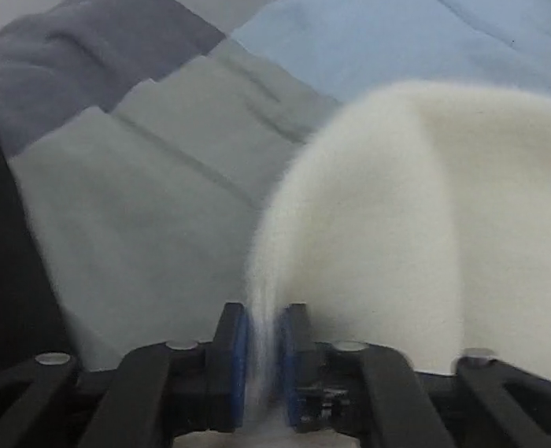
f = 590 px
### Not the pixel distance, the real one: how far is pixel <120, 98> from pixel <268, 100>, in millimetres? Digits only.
69

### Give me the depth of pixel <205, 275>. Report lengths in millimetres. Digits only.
216

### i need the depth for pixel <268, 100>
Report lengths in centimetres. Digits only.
26.0

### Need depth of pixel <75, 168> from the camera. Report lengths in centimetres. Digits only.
24.8

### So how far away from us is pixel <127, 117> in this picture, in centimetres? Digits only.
26.1

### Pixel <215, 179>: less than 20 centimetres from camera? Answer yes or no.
no

